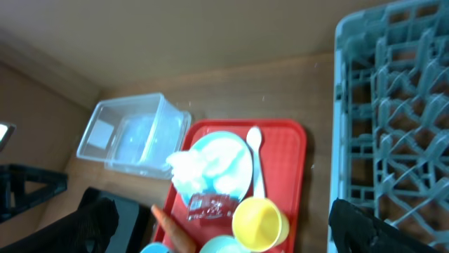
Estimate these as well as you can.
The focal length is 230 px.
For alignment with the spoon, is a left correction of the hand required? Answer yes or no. no
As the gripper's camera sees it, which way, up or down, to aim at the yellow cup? down
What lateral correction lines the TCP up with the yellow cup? right 68 millimeters
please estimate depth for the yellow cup 399 millimeters
